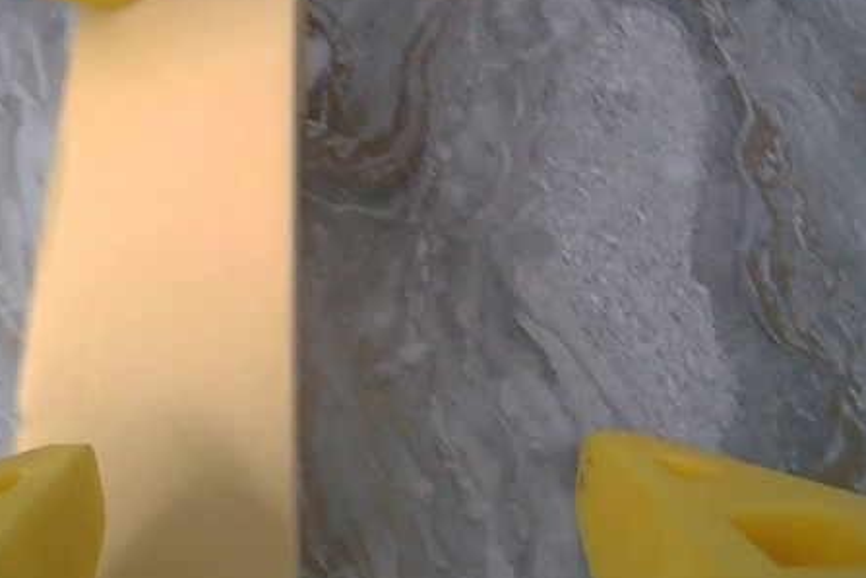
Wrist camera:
Query: If I wanted my jaws lined up with the paper box @ 183,268, how far would I slide sideways? Reply in plain English.
Result: 2.4 cm to the left to line up with the paper box @ 183,268.
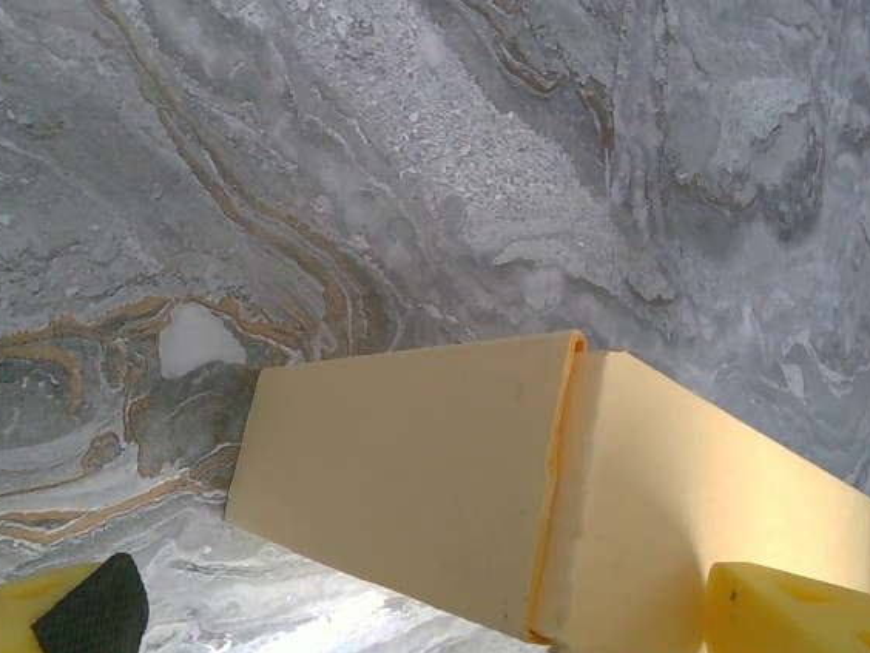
Query: If I wanted my jaws lined up with the paper box @ 520,480, how far would I slide sideways? Reply in plain English.
Result: 1.4 cm to the right to line up with the paper box @ 520,480.
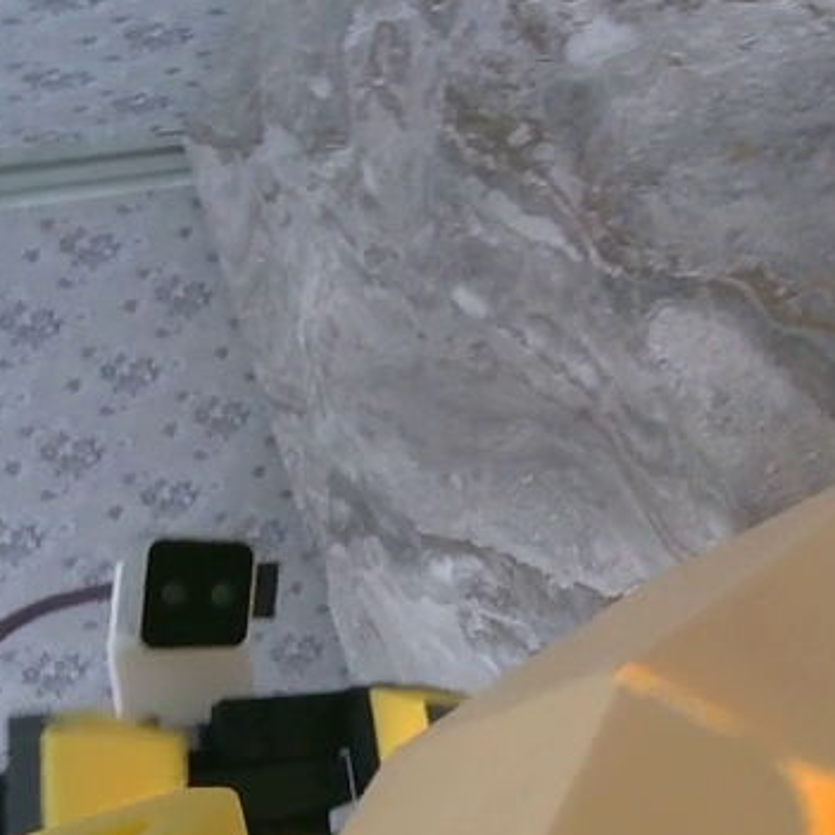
Query: If I wanted my jaws lined up with the paper box @ 793,662, how far would I slide sideways? Reply in plain English.
Result: 3.6 cm to the right to line up with the paper box @ 793,662.
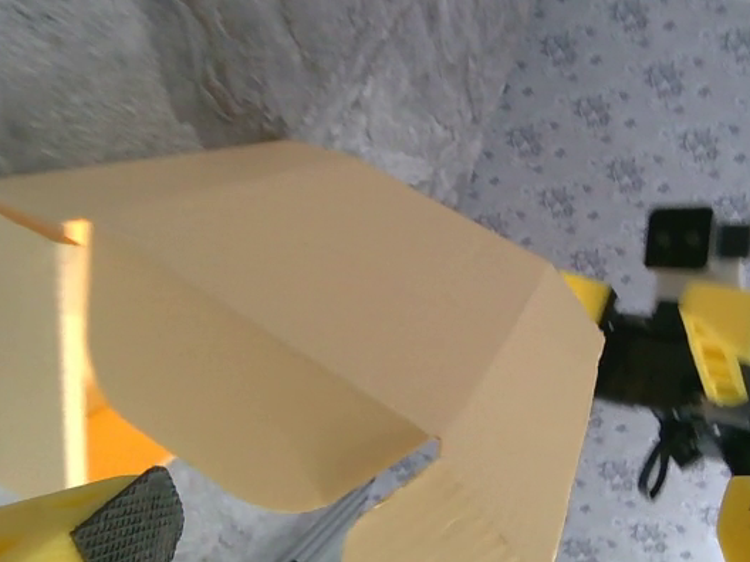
Query: If I wanted my jaws lined up with the paper box @ 300,312, how far would I slide sideways? Reply in plain English.
Result: 3.5 cm to the left to line up with the paper box @ 300,312.
